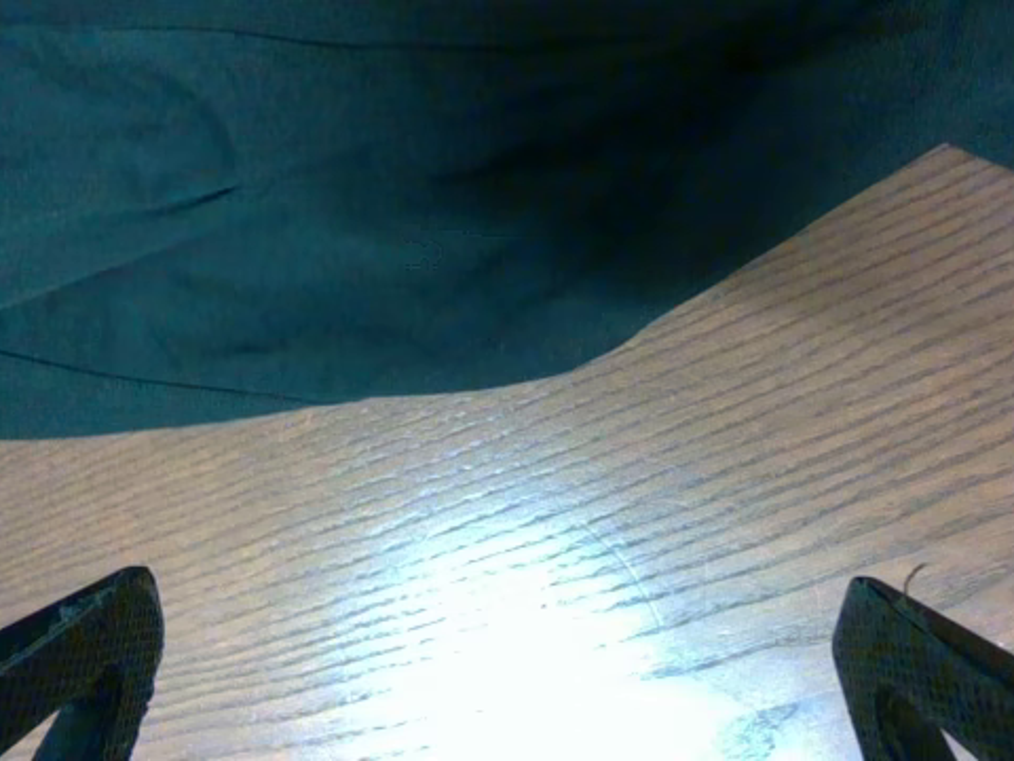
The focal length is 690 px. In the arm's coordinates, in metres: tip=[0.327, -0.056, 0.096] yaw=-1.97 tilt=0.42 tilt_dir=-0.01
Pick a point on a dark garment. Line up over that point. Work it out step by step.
Dark garment: at (205, 210)
Going straight down, the gripper lands at: (561, 481)
Error right in the picture ≈ -0.110 m
Error up in the picture ≈ 0.082 m
Picture right, in the arm's axes = (cos(yaw), sin(yaw)) = (cos(-1.97), sin(-1.97)) = (-0.389, -0.921)
Picture up, in the arm's axes = (-sin(yaw), cos(yaw)) = (0.921, -0.389)
Move = error right × picture right + error up × picture up = -0.110 × (-0.389, -0.921) + 0.082 × (0.921, -0.389) = (0.118, 0.069) m
Goal = tip + move = (0.327, -0.056) + (0.118, 0.069) = (0.445, 0.013) m
Distance to move = √(0.118² + 0.069²) = 0.137 m
Lined up already (within 0.02 m)? 0.137 ≥ 0.02, so no
